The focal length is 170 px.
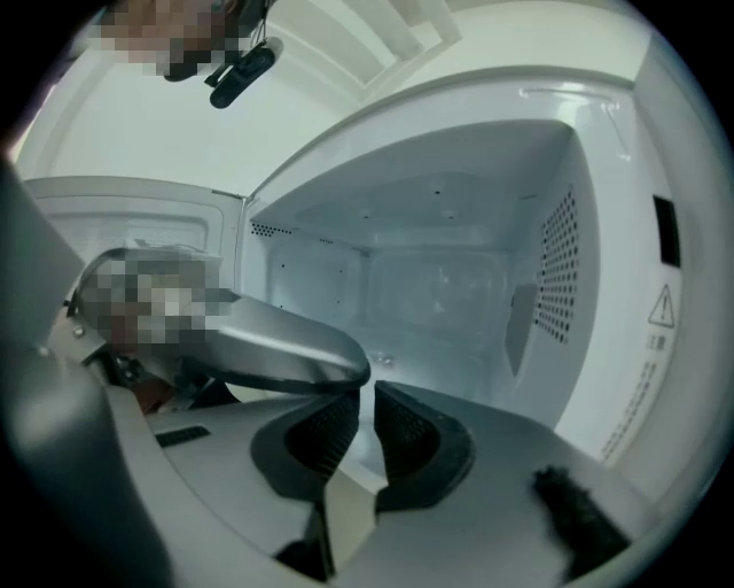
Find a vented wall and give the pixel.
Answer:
(556, 276)

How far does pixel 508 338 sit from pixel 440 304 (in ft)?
0.487

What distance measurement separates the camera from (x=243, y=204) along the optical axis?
17.6 centimetres

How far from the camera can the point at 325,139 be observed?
0.090 meters

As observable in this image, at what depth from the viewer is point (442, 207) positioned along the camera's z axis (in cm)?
16.2

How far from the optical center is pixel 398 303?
1.152 ft

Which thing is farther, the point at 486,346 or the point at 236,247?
the point at 486,346

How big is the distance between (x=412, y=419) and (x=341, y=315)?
30.3 cm

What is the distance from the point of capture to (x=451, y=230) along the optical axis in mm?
221

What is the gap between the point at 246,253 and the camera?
0.189 m

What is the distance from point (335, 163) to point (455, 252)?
253 mm

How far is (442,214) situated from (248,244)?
23.8 centimetres

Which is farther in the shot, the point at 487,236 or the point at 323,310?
the point at 323,310

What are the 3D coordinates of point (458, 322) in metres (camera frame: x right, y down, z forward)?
(0.154, 0.048, 0.280)

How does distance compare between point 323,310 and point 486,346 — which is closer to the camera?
point 486,346

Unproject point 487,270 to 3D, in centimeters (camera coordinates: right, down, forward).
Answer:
(19.0, -3.9, 24.4)

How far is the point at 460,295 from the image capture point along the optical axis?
276 millimetres

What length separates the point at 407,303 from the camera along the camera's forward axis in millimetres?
339
